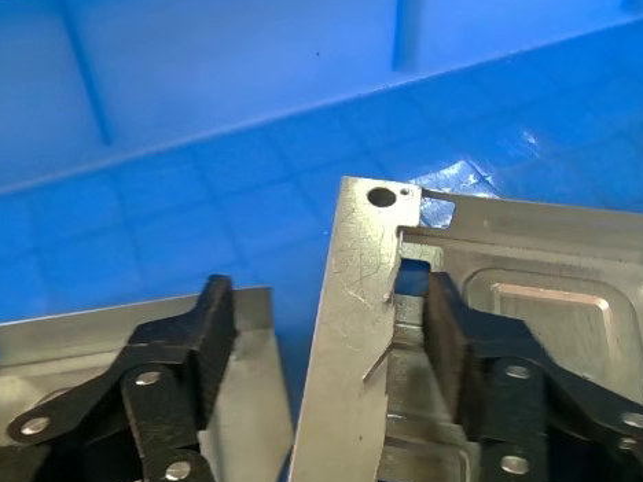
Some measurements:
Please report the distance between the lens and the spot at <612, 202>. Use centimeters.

~24.1 centimeters

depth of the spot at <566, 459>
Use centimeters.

~11.4 centimeters

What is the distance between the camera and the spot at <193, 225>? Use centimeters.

~23.0 centimeters

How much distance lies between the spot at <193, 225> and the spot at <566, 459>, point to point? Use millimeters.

~158 millimeters

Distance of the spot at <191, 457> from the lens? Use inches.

~3.7 inches

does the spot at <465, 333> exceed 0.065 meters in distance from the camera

yes

